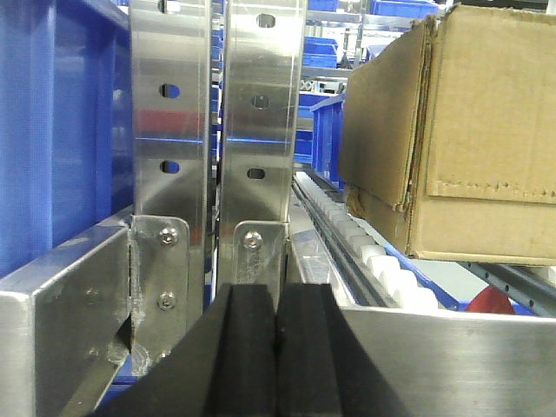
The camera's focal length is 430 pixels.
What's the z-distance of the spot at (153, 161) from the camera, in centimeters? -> Approximately 27.7 centimeters.
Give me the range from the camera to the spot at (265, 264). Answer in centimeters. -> That's 29.5 centimeters.
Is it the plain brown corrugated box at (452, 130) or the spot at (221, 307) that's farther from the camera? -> The plain brown corrugated box at (452, 130), by depth.
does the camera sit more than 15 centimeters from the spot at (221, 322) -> No
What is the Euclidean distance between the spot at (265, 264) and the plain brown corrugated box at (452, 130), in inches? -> They're about 6.7 inches apart.
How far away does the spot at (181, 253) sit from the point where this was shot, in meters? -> 0.285 meters, roughly.
